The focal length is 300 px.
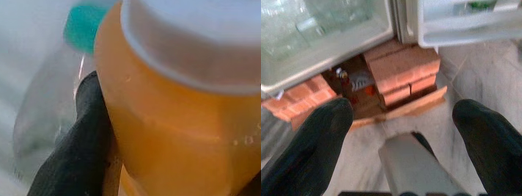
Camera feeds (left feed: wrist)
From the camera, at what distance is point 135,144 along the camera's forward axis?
0.204 feet

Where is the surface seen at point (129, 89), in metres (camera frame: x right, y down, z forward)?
(0.000, -0.002, 0.055)

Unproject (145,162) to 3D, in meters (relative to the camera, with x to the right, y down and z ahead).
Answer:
(0.003, 0.014, 0.064)

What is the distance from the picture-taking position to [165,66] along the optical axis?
0.053 m

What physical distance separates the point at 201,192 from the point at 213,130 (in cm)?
1.9

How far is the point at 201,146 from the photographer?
0.053m

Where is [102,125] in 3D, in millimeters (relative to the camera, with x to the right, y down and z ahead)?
(-6, 6, 65)

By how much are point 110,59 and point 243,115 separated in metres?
0.028

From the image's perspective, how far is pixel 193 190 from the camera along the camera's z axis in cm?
6.5

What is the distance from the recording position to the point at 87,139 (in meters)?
0.063

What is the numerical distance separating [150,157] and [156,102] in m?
0.014

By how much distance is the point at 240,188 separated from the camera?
0.219 feet

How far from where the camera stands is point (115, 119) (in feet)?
0.201

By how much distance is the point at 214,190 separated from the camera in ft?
0.210

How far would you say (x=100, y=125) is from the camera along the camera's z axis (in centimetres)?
6.5
